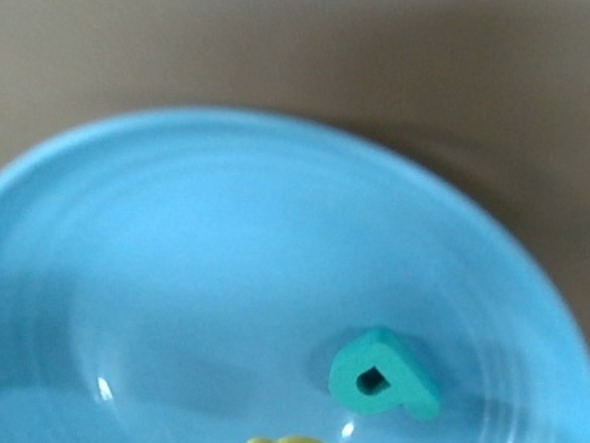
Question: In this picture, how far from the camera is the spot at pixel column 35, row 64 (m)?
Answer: The spot at pixel column 35, row 64 sits about 0.177 metres away.

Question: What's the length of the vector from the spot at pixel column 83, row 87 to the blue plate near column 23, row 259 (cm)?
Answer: Looks like 5.3 centimetres.

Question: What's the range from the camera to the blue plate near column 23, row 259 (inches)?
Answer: Roughly 7.3 inches from the viewpoint.

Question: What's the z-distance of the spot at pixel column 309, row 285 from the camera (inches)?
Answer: About 7.1 inches from the camera.

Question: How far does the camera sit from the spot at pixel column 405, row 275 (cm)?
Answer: It's 17.1 centimetres away.

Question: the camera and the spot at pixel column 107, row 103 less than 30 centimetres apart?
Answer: yep

